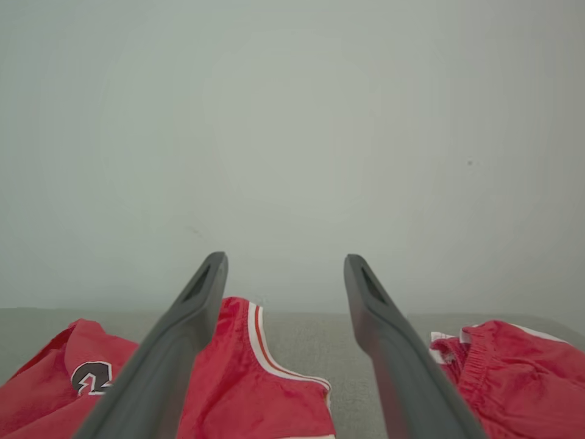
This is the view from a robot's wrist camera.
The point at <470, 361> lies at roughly 26 cm from the camera.
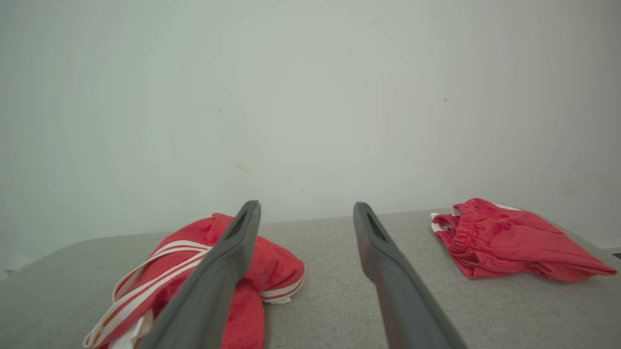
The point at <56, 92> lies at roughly 62 cm from the camera.
